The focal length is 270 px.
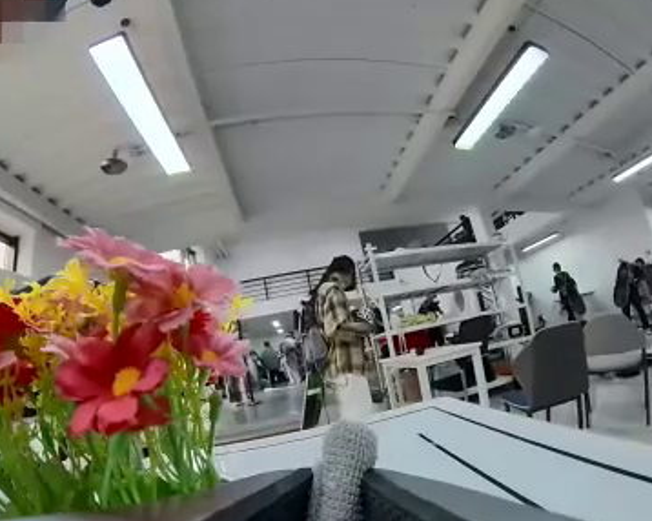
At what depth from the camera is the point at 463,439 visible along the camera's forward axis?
262 millimetres

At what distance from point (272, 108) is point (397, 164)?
5.647 ft

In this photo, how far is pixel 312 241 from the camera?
5.366 meters

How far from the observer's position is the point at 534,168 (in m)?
3.379

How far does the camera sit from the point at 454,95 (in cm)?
219.5

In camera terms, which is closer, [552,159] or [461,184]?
[552,159]

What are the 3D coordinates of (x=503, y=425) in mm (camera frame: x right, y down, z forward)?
(232, 199, 269)

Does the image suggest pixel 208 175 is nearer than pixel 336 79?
No

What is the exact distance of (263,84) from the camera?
2078 millimetres

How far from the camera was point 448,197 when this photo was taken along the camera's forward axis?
4.126 meters

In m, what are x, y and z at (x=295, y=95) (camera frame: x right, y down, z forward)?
(-0.249, -1.385, 2.250)

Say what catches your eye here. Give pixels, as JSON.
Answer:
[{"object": "flowers", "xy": [57, 372]}, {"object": "grey knitted cloth", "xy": [336, 498]}]

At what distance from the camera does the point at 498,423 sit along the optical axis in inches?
11.00

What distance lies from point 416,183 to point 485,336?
7.805 ft

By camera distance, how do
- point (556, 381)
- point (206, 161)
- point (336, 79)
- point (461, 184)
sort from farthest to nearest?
point (461, 184) → point (206, 161) → point (336, 79) → point (556, 381)

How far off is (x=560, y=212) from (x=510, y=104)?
253.4 cm

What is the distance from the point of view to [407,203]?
417.0cm

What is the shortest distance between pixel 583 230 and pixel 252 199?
5.137 metres
